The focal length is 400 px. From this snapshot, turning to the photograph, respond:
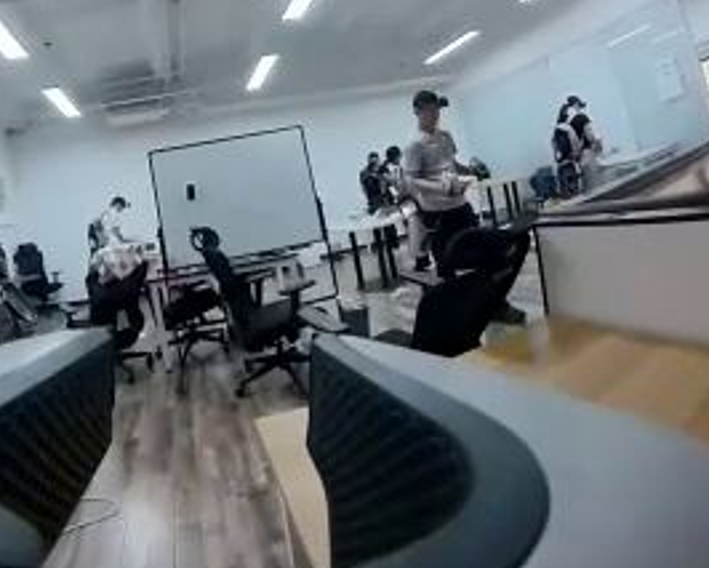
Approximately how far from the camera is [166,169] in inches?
104.13

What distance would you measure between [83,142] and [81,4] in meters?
2.123

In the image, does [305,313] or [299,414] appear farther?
[305,313]

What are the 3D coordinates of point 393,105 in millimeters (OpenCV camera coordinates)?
(704, -2628, 5895)

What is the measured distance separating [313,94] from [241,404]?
4322 millimetres

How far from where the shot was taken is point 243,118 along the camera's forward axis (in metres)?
4.998

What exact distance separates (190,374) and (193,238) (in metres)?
1.242

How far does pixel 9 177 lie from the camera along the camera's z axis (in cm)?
380.2

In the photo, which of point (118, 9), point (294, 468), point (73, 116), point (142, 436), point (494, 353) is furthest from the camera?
point (73, 116)

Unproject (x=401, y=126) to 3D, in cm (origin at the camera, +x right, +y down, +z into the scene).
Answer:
(80.1, -231.2, 600.3)

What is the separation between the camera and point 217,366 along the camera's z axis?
322.1 centimetres

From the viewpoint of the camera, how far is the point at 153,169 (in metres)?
2.607

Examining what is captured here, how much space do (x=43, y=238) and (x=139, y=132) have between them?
1.954 meters

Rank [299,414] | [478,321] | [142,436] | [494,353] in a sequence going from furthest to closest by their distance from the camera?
[142,436] → [478,321] → [494,353] → [299,414]

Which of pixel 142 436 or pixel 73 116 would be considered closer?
pixel 142 436

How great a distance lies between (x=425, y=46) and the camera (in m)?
5.967

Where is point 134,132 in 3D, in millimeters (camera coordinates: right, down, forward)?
(-2796, -1883, 4397)

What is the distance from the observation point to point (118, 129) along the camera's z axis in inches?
169.35

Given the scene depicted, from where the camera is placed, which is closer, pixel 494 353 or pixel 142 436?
pixel 494 353

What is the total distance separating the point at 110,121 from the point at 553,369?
527.5 cm

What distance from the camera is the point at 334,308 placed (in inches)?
136.46

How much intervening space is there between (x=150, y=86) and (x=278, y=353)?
3.958 metres

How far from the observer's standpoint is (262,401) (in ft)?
8.639
